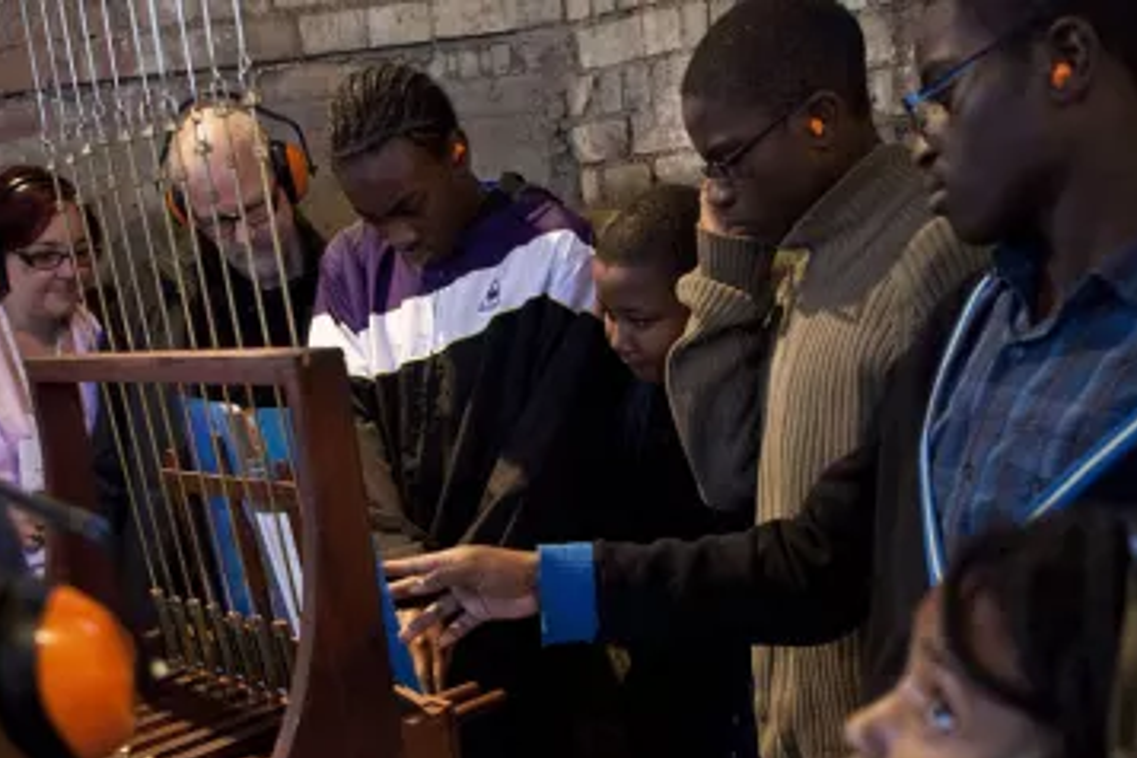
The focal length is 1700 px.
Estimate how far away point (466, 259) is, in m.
2.079
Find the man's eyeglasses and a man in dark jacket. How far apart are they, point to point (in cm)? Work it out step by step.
Man's eyeglasses: at (944, 84), depth ≈ 119.3 cm
Man in dark jacket: at (472, 396), depth ≈ 202.7 cm
Gap in the image plane ≈ 38.3 cm
Depth gap = 202.7 − 119.3 = 83.4 cm
Total distance = √(gap in the image plane² + depth gap²) = √(38.3² + 83.4²) = 91.8 cm
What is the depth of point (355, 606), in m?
1.410
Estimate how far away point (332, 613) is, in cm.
139.6
